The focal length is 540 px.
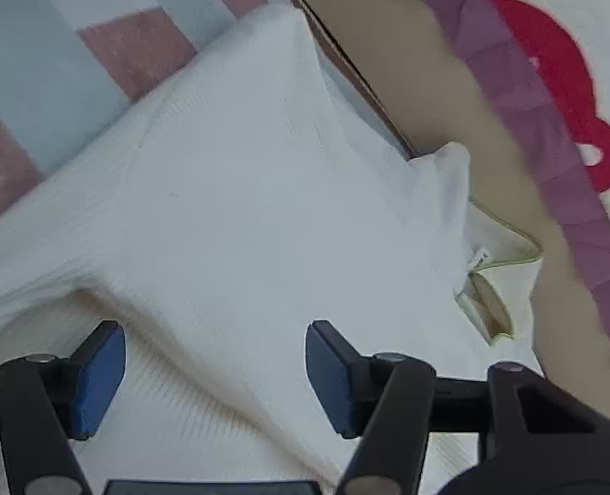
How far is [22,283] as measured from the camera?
5.15 inches

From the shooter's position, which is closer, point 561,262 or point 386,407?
point 386,407

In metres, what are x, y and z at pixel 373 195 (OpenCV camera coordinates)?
(0.040, -0.030, 0.317)

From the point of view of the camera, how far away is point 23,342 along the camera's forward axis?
5.14 inches

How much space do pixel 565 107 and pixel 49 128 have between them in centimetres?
38.5

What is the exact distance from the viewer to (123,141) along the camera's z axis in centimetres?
18.2

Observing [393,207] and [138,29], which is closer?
[138,29]

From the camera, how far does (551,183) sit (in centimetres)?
43.4

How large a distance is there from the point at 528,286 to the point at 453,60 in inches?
8.04

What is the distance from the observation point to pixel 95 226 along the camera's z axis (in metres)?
0.156

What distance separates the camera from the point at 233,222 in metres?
0.211

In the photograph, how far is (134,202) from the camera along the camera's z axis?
17.4 centimetres

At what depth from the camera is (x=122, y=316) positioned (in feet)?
0.517

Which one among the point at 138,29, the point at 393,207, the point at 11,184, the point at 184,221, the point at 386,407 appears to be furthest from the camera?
the point at 393,207

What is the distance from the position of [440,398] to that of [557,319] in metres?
0.455

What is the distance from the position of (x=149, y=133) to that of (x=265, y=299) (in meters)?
0.075

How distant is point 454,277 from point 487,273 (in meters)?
0.084

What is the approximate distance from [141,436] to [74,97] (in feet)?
0.405

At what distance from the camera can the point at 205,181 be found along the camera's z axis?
0.207 m

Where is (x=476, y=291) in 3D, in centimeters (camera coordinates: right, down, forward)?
(13.0, 3.4, 39.9)

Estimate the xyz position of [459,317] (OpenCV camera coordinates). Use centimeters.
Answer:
(10.2, 4.6, 34.9)

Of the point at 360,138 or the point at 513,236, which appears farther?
the point at 513,236

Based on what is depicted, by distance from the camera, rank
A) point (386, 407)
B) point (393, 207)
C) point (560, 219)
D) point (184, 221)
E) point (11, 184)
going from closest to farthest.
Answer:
point (386, 407), point (11, 184), point (184, 221), point (393, 207), point (560, 219)
